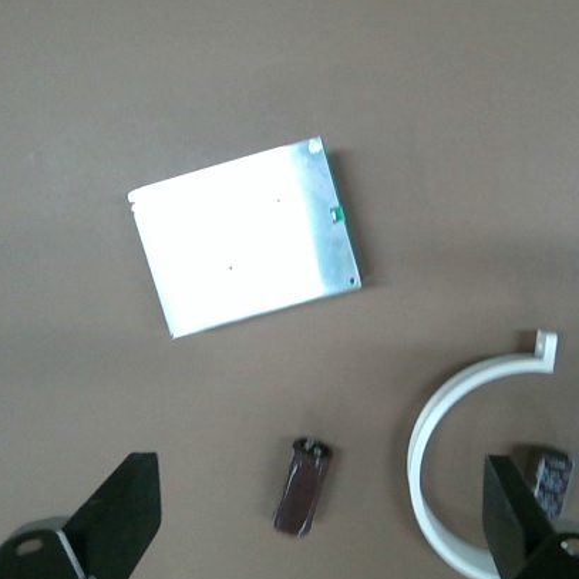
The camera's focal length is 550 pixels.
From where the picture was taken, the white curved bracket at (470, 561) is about 39 centimeters away.
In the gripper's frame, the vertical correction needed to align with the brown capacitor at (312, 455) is 8 centimeters down.
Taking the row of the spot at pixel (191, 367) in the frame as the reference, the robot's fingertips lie below it.
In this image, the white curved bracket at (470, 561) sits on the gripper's right.
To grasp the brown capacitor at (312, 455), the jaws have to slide left.
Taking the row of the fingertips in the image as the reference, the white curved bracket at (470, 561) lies below it.
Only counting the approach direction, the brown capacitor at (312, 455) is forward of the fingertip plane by 21 centimeters.
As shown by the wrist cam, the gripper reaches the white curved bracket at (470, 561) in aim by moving down.
